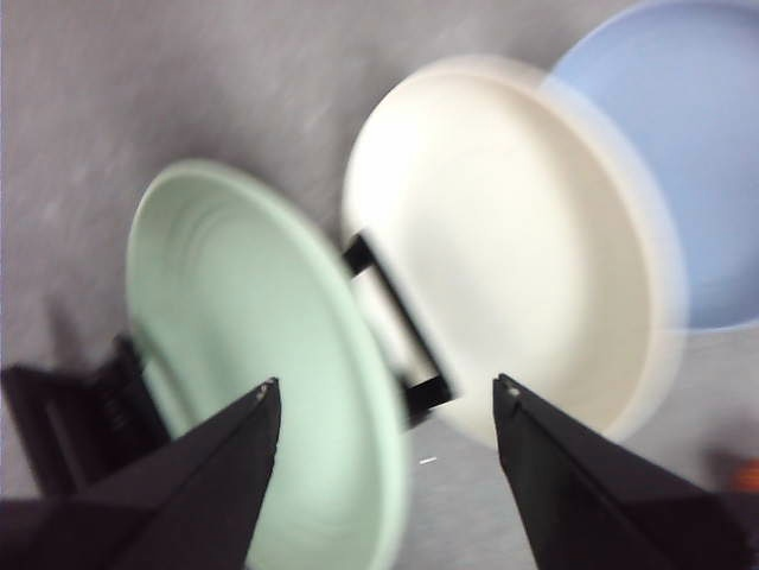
Tell me whether the jaws would still fall short of the green plate @ (x=255, y=358) once pushed 30 centimeters along their axis. True or false? False.
The green plate @ (x=255, y=358), left of the hand or right of it? left
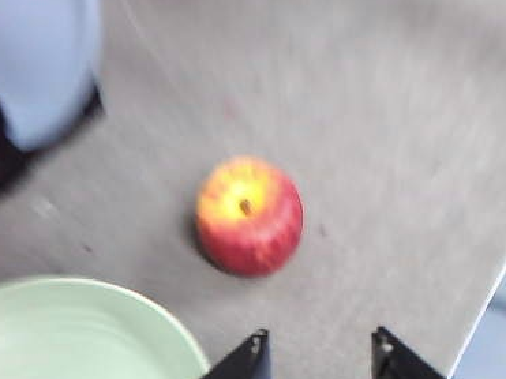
Tell me whether the jaws would still fall short of the green plate @ (x=26, y=374) once pushed 44 centimeters along their axis. True or false? False.
The apple @ (x=248, y=214), left of the hand or right of it? left
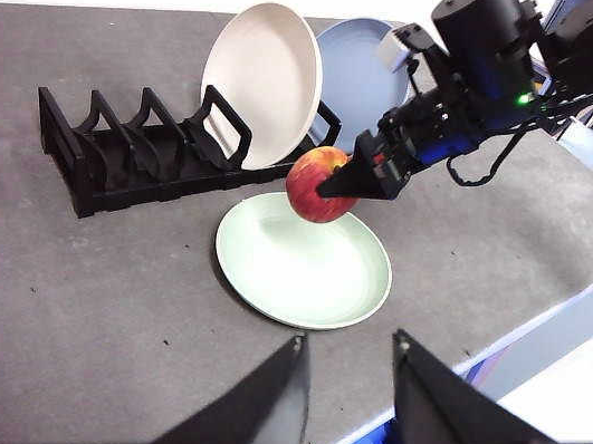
Tell me whether the jaws would still fall short of the plate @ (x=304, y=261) once pushed 50 centimeters along their axis. True or false? False.
The apple, left of the hand or right of it? left
